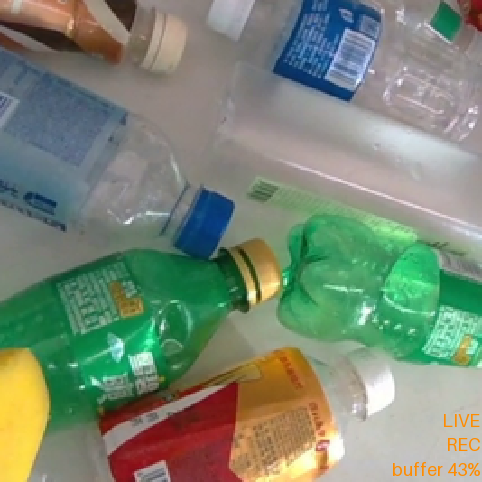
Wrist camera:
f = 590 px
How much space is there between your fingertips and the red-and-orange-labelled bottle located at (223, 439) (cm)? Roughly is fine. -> 16 centimetres
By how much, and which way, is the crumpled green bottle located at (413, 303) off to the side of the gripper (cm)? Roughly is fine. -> 4 centimetres to the right
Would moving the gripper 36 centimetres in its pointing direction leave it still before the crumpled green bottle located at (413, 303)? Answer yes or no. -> No
